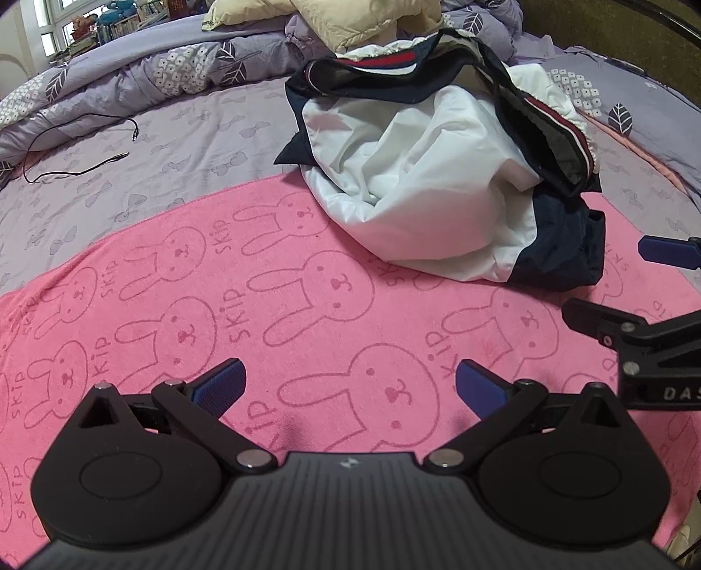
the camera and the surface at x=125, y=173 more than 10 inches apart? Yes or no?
Yes
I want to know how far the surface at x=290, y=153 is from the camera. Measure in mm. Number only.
330
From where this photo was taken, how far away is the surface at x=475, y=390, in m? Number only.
0.121
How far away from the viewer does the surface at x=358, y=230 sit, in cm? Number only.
23.2
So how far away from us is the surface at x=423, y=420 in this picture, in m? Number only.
0.199
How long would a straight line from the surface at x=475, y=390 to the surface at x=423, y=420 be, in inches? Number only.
3.6
